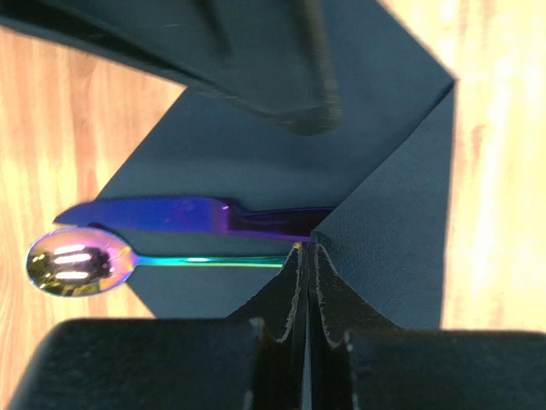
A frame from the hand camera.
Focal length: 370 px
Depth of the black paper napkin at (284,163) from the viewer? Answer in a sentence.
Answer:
In this image, the depth of the black paper napkin at (284,163) is roughly 18.3 cm.
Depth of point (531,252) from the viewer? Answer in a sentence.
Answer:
In this image, the depth of point (531,252) is roughly 15.2 cm.
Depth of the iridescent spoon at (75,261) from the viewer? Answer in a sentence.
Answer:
In this image, the depth of the iridescent spoon at (75,261) is roughly 21.7 cm.
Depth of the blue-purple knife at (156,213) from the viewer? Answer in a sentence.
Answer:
In this image, the depth of the blue-purple knife at (156,213) is roughly 20.8 cm.
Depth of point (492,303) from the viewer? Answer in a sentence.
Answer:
In this image, the depth of point (492,303) is roughly 15.9 cm.
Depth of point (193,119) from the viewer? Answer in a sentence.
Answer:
In this image, the depth of point (193,119) is roughly 19.6 cm.
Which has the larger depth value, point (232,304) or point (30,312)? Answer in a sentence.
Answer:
Out of point (232,304) and point (30,312), the one further from the camera is point (30,312).
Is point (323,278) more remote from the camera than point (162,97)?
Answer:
No.
